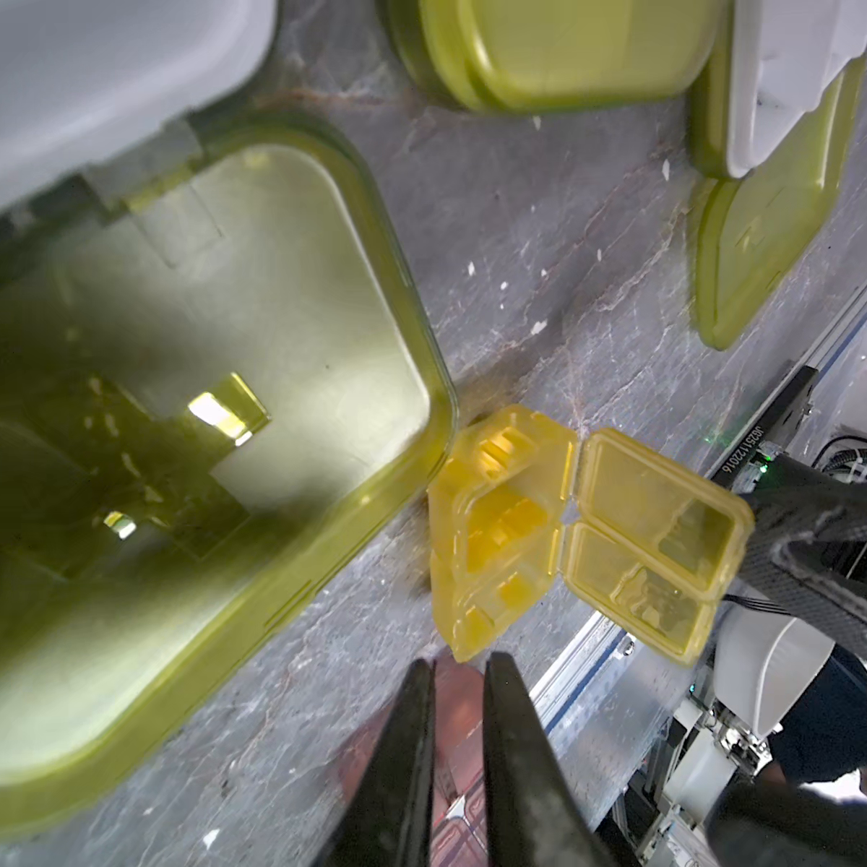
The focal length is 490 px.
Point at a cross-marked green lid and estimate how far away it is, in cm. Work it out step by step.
Location: (758, 218)
Opposite edges: (693, 293), (861, 75)
Size in pixels = √((861 - 693)² + (293 - 75)²) = 275 px
Actual size ≈ 10.5 cm
Distance = focal length × actual size / size in pixels = 490 × 10.5 / 275 = 18.7 cm
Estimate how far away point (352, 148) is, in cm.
7.5
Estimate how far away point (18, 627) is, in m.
0.071
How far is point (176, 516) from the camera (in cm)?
8.0
